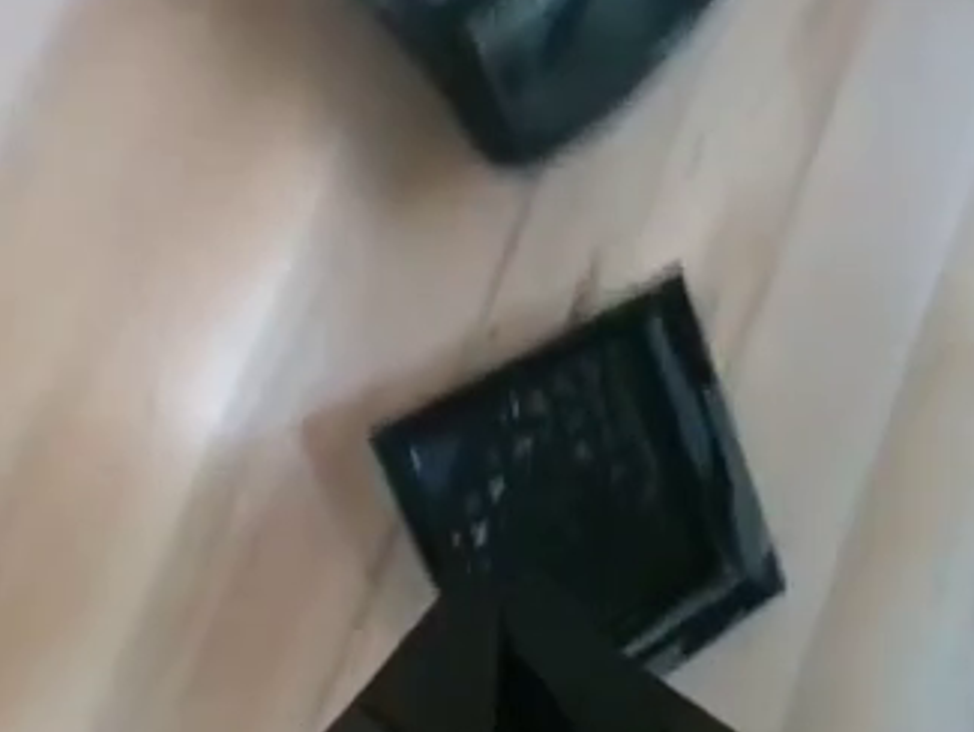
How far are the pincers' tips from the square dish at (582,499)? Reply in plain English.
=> The straight-line distance between the gripper tips and the square dish is 6.4 cm.
